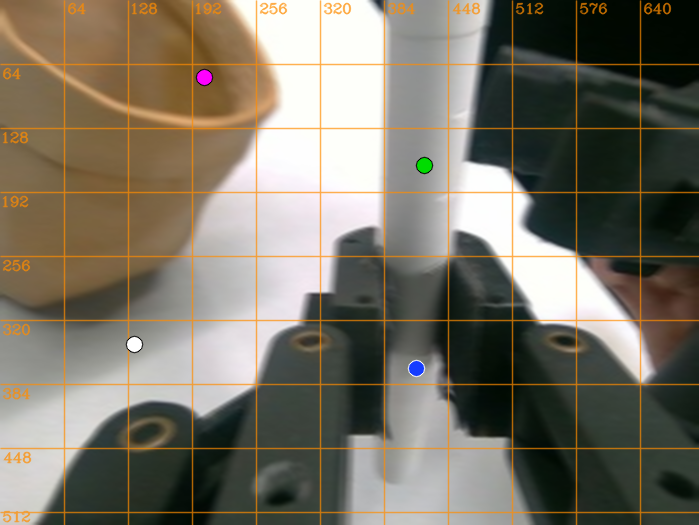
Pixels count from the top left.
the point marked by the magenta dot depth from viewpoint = 14.3 centimeters
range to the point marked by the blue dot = 10.0 centimeters
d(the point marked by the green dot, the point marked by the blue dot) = 4.3 centimeters
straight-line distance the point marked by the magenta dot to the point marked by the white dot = 8.3 centimeters
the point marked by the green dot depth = 8.2 centimeters
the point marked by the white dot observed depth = 14.4 centimeters
